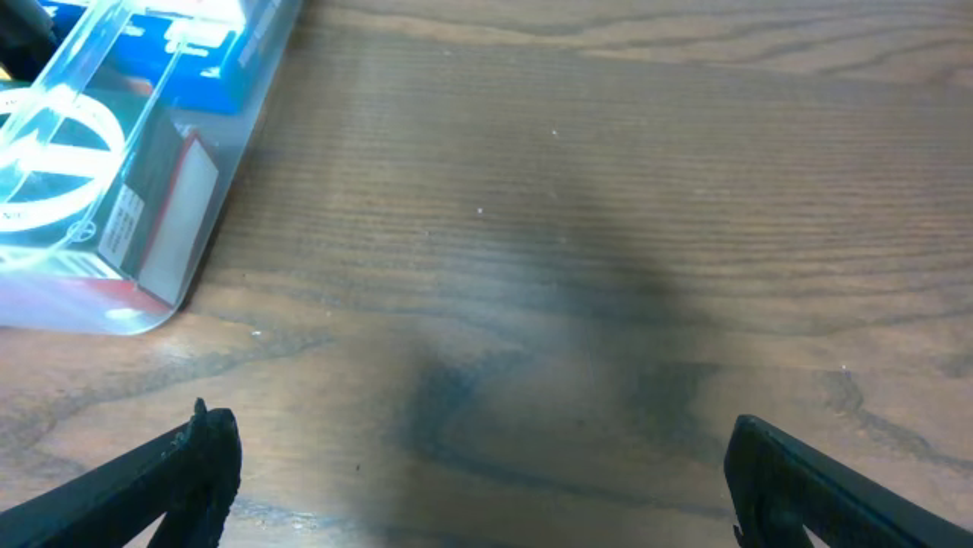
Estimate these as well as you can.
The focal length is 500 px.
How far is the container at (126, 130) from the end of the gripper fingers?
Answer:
160 millimeters
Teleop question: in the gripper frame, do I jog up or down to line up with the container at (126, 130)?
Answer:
up
